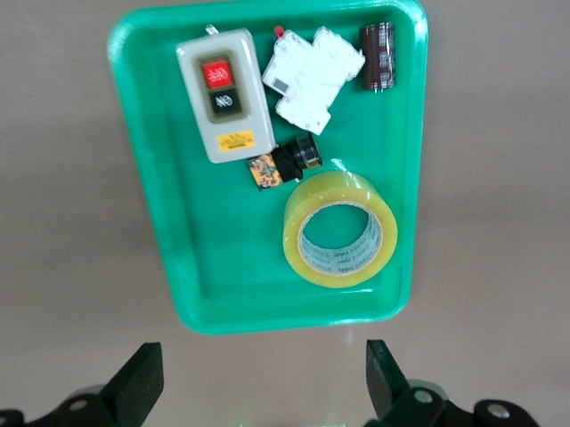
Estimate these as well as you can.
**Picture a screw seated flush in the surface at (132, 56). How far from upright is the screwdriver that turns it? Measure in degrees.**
54 deg

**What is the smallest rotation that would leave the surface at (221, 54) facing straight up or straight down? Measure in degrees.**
10 deg

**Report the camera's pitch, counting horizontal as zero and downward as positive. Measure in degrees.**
66 deg

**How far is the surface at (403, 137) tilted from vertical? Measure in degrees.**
25 deg

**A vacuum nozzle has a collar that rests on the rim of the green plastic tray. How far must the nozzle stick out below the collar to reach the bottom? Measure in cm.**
2.9 cm

